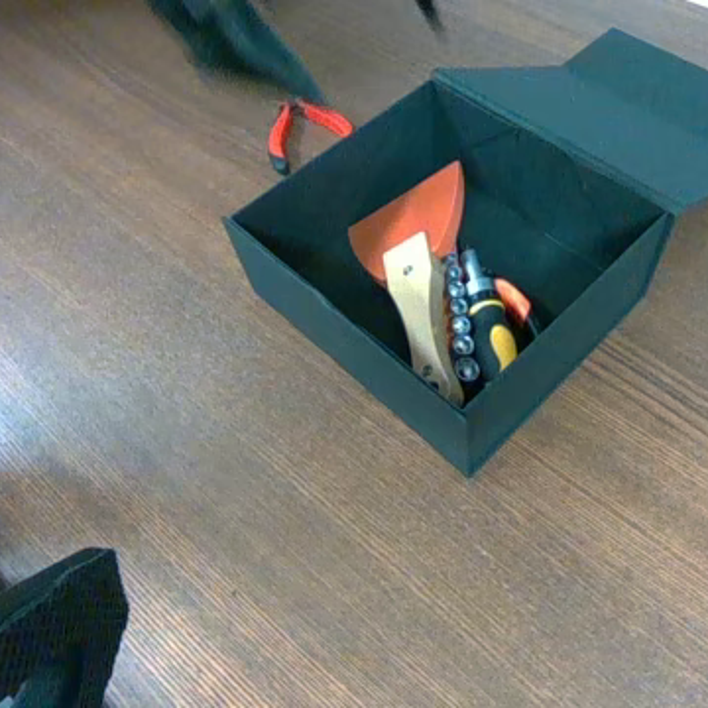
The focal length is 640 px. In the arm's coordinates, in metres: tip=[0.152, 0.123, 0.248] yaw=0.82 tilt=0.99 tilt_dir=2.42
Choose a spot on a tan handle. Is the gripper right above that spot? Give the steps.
Tan handle: at (415, 276)
Going straight down, the gripper lands at: (451, 699)
Error right in the image ~ -0.019 m
Error up in the image ~ 0.236 m
Image right, in the arm's axes = (cos(yaw), sin(yaw)) = (cos(0.82), sin(0.82)) = (0.682, 0.731)
Image up, in the arm's axes = (-sin(yaw), cos(yaw)) = (-0.731, 0.682)
Move = error right * image right + error up * image up = -0.019 * (0.682, 0.731) + 0.236 * (-0.731, 0.682) = (-0.185, 0.147) m
Goal = tip + move = (0.152, 0.123) + (-0.185, 0.147) = (-0.033, 0.270) m
Distance to move = sqrt((-0.185)**2 + 0.147**2) = 0.236 m
Lined up (within 0.02 m)? 0.236 >= 0.02, so no
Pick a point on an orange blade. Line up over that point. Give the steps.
Orange blade: at (427, 207)
Going straight down, the gripper lands at: (451, 699)
Error right in the image ~ -0.012 m
Error up in the image ~ 0.293 m
Image right, in the arm's axes = (cos(yaw), sin(yaw)) = (cos(0.82), sin(0.82)) = (0.682, 0.731)
Image up, in the arm's axes = (-sin(yaw), cos(yaw)) = (-0.731, 0.682)
Move = error right * image right + error up * image up = -0.012 * (0.682, 0.731) + 0.293 * (-0.731, 0.682) = (-0.222, 0.191) m
Goal = tip + move = (0.152, 0.123) + (-0.222, 0.191) = (-0.070, 0.314) m
Distance to move = sqrt((-0.222)**2 + 0.191**2) = 0.293 m
Lined up to begin with (within 0.02 m)? 0.293 >= 0.02, so no
